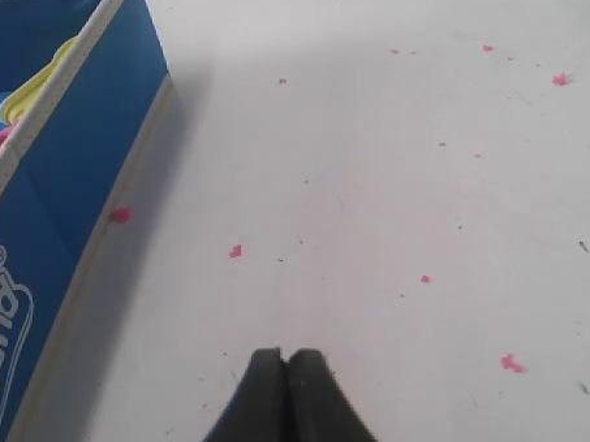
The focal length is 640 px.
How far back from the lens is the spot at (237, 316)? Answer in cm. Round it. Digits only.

30

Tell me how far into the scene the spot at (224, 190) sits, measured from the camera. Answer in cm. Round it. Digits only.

37

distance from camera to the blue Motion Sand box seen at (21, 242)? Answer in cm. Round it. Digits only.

28

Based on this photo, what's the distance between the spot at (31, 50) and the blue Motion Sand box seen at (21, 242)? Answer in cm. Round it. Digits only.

24

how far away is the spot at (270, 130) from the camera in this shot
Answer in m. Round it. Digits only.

0.41

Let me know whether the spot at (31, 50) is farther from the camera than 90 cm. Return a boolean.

false

